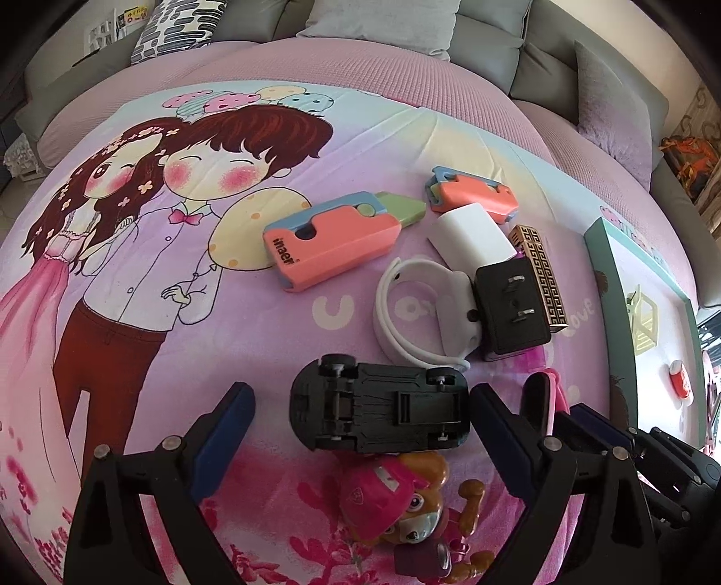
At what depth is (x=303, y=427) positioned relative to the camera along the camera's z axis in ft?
0.286

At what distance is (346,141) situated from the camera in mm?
195

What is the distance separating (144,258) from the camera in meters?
0.130

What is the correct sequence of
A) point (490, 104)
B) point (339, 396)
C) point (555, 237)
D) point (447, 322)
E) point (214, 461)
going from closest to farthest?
point (214, 461), point (339, 396), point (447, 322), point (555, 237), point (490, 104)

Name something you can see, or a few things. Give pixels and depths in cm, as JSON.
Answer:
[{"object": "pink helmet", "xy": [397, 500], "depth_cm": 7.3}]

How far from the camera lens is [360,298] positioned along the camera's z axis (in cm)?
14.2

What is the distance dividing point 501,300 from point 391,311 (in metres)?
0.058

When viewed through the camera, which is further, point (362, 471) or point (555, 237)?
point (555, 237)

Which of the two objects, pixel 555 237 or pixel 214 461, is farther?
pixel 555 237

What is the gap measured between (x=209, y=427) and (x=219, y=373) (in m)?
0.041

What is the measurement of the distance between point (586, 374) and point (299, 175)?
245 millimetres

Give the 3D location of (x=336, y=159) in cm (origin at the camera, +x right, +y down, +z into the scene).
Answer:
(-1.7, -11.1, 18.2)

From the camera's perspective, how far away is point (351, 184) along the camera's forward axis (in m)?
0.174

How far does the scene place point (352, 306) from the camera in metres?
0.139

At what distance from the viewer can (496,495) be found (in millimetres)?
105

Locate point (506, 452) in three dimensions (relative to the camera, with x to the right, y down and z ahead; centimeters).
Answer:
(4.9, 4.7, 7.4)

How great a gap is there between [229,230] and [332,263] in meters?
0.071

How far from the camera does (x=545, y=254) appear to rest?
164mm
